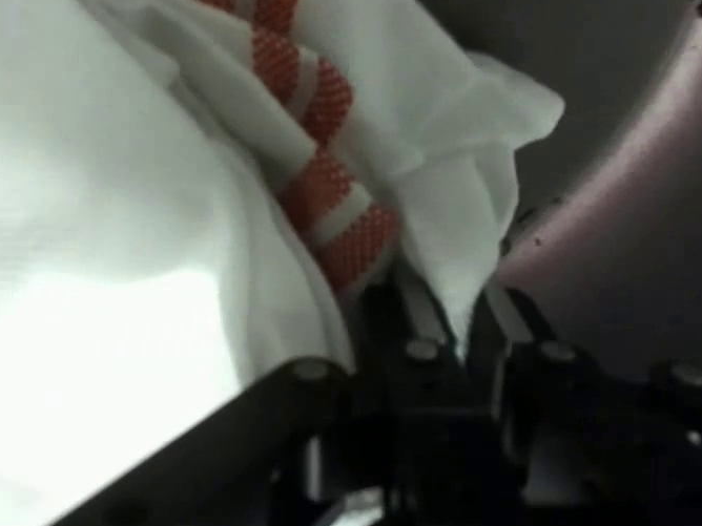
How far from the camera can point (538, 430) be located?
0.121 metres

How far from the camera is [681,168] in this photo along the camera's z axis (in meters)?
0.219

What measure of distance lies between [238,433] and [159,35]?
8.3 cm

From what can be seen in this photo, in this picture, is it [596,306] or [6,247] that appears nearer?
[6,247]

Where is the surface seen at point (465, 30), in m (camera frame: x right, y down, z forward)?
(0.027, -0.055, 0.183)

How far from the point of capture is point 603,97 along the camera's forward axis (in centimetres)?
20.9

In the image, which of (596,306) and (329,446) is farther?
(596,306)

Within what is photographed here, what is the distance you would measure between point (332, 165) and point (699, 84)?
0.111 meters

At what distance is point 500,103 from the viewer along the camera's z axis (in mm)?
170

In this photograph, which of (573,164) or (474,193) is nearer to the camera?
(474,193)

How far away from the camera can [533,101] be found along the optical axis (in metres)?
0.177

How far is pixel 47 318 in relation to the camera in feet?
0.511

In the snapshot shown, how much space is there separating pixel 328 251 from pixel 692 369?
0.230 ft

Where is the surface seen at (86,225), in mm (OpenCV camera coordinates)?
(-53, -8, 150)

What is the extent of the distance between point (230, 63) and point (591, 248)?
0.130m

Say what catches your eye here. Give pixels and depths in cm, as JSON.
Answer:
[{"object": "napkin", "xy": [98, 169], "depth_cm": 14.7}]

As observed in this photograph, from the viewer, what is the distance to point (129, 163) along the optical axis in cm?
14.7

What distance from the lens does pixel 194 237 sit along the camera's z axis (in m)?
0.152
